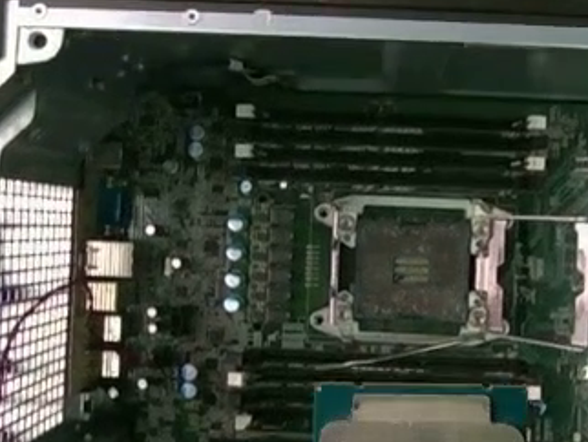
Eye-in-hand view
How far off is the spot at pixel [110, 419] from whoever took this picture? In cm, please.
38.4 cm
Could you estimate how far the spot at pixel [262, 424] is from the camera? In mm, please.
381 mm
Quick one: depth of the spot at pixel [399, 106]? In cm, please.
37.4 cm
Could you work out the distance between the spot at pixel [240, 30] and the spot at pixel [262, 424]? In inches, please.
8.7 in
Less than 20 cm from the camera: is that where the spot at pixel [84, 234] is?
No
